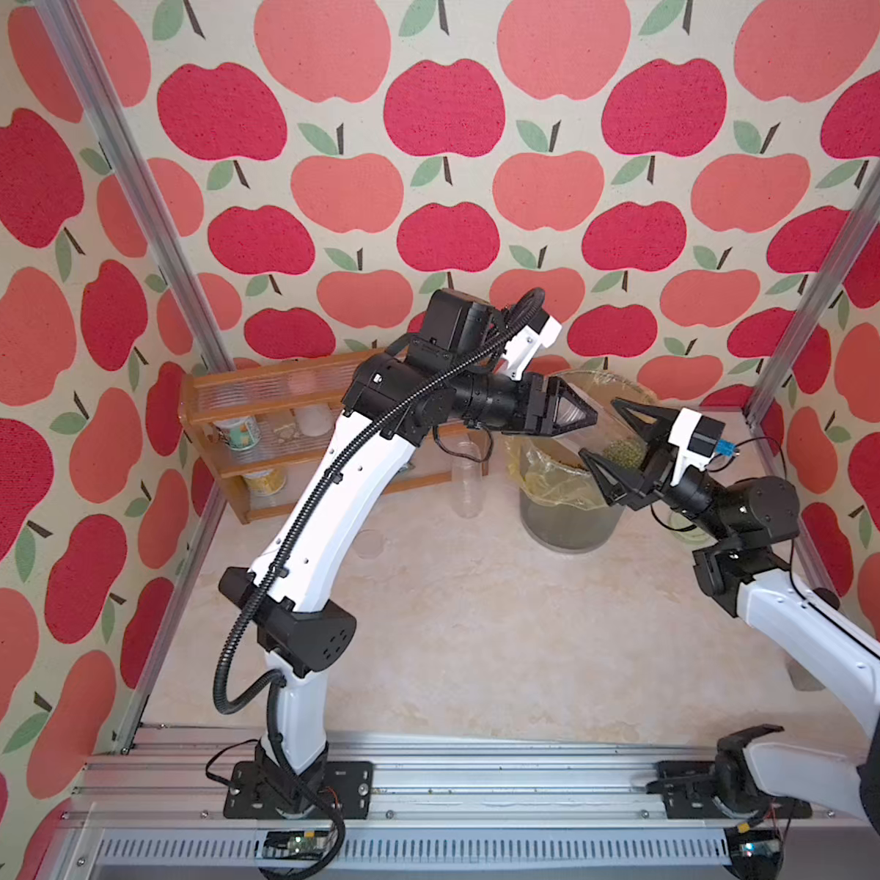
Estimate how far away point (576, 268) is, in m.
1.027
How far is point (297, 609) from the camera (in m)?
0.462
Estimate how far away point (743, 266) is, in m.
1.004
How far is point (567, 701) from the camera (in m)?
0.832
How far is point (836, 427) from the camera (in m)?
0.999
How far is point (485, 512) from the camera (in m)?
1.059
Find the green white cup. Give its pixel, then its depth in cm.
(243, 433), 92.9 cm
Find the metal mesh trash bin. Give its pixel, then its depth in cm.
(556, 527), 100.0 cm
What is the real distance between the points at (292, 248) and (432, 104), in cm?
35.0
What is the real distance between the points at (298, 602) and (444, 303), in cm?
30.1
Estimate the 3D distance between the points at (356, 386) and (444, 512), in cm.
59.6
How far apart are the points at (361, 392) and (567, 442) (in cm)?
27.0
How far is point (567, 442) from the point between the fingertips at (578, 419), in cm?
3.1
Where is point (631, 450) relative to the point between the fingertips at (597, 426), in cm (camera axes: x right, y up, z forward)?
4.7, -2.9, 2.0
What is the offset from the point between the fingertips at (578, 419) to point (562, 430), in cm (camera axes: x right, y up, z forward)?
-3.1, -1.7, -6.4
